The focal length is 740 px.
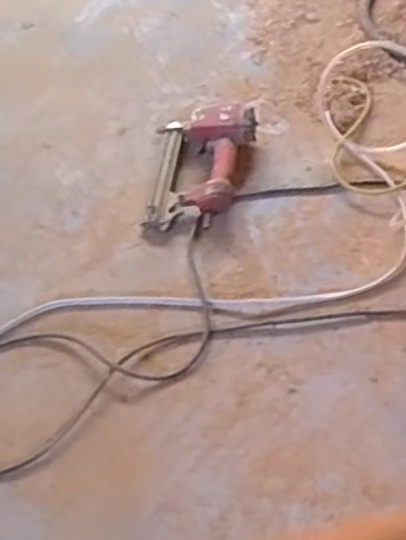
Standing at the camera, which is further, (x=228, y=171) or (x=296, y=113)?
(x=296, y=113)

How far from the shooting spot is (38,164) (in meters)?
1.25

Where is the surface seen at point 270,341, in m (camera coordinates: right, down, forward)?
(0.097, 0.101, 1.053)

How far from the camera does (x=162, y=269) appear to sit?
1.13 meters

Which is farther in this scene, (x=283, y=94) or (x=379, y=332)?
(x=283, y=94)

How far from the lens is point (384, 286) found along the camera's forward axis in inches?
42.68

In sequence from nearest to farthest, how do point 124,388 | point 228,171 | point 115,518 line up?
point 115,518 < point 124,388 < point 228,171

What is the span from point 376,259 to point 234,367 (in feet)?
0.90

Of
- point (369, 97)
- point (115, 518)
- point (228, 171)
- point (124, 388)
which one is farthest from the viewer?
point (369, 97)

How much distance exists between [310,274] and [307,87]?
39.3 cm

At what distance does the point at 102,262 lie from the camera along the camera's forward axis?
45.06 inches

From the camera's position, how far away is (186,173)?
122.9 cm

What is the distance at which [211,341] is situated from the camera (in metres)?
1.06

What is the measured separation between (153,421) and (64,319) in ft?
0.67

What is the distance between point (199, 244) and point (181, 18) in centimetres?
52.4

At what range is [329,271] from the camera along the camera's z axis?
1109 mm

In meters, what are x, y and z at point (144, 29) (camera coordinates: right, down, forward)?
(-0.115, -0.467, 1.404)

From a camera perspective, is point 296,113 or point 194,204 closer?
point 194,204

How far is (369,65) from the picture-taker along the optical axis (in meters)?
1.30

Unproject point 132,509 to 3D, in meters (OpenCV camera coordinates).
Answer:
(-0.084, 0.289, 0.937)

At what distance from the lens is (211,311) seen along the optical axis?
3.541 feet

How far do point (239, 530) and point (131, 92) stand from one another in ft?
2.51

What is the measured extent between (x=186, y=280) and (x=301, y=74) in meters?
0.48
